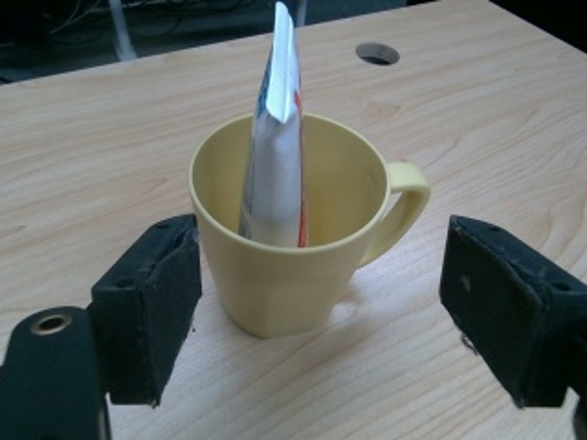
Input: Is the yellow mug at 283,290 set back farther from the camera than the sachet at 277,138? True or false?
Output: True.
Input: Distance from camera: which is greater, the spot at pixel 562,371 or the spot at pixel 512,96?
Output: The spot at pixel 512,96.
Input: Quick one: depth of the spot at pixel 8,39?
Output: About 1.471 m.
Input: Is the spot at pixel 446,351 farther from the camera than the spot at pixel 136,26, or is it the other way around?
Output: The spot at pixel 136,26.
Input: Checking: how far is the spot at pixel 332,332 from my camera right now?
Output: About 0.235 m.
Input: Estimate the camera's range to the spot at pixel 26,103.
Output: About 0.338 m.
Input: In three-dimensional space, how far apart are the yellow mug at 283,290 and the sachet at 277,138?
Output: About 0.081 m.
